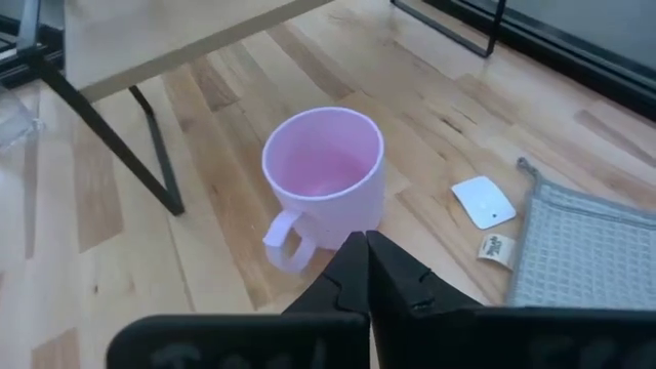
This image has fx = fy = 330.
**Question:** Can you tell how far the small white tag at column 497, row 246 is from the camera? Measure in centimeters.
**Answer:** 26.0

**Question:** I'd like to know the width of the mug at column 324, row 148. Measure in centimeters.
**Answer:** 7.9

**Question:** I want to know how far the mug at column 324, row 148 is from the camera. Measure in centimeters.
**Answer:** 27.9

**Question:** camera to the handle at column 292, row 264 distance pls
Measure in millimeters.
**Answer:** 244

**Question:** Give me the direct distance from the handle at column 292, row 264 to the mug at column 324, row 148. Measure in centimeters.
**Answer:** 9.9

